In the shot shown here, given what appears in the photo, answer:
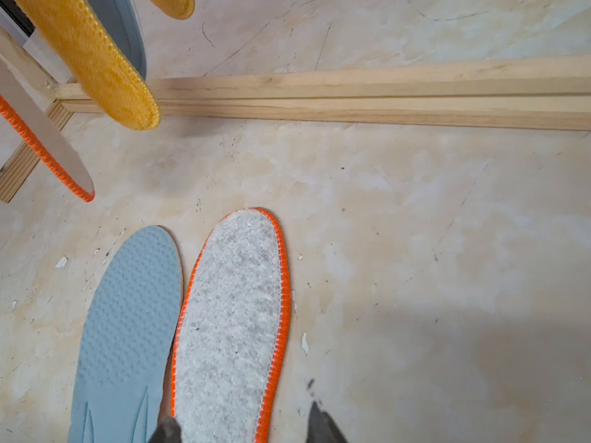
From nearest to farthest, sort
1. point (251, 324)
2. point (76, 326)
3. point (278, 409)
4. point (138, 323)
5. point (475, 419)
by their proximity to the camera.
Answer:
point (475, 419) < point (278, 409) < point (251, 324) < point (138, 323) < point (76, 326)

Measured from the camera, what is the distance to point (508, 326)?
0.185m

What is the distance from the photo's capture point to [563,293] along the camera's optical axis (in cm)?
18.6

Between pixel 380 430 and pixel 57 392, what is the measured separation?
0.719 ft

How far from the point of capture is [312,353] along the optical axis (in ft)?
0.665

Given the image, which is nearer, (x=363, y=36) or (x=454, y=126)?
(x=454, y=126)

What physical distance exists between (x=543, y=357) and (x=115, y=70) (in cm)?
24.4

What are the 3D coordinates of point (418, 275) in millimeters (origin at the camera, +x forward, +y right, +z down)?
(208, 64, 27)

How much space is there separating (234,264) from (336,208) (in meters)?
0.075

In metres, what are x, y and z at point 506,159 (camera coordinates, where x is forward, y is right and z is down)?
(0.228, 0.117, -0.032)

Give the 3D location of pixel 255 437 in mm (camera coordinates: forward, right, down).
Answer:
(188, -22, 104)

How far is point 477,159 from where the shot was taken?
0.234 m

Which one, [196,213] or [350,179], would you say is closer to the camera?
[350,179]

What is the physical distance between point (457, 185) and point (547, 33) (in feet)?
0.402

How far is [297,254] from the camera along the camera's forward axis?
0.236m

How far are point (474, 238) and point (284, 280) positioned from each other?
10.5cm

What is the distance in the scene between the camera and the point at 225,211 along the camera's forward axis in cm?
27.5

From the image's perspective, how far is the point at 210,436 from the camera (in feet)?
0.635

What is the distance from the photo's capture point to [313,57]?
0.331m

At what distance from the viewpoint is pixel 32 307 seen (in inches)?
11.41

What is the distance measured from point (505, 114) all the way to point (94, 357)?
29.6 cm

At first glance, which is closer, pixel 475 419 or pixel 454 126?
pixel 475 419

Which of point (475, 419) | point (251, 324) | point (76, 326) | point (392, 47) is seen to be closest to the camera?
point (475, 419)
